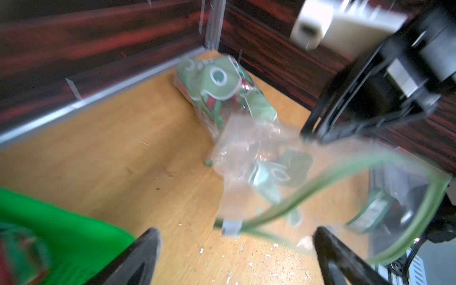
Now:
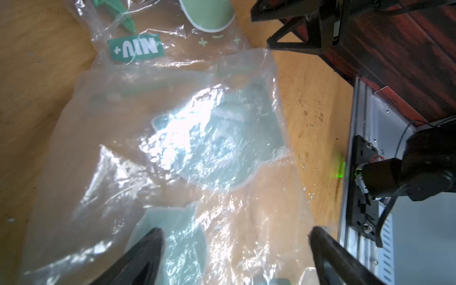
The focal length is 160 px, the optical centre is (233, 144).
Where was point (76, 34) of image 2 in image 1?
[197, 133]
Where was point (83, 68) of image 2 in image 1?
[201, 150]
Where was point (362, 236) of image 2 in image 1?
[392, 273]
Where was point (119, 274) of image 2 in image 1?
on the gripper
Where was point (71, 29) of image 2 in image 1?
[195, 131]
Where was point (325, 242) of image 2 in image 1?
on the gripper
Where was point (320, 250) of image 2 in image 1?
on the gripper
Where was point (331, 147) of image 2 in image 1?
[353, 197]
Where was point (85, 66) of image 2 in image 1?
[201, 148]
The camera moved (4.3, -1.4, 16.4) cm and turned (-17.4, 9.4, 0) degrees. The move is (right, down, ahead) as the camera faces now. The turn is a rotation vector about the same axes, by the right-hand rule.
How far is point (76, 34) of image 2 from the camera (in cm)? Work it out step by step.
Match in image 1: (197, 133)
Lens distortion: small, but non-square pixels can throw off triangulation
Depth by eye ≈ 20.4 cm
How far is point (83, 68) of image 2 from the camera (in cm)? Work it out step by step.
Match in image 1: (201, 150)
Lens distortion: small, but non-square pixels can throw off triangulation
Depth by eye ≈ 19.5 cm
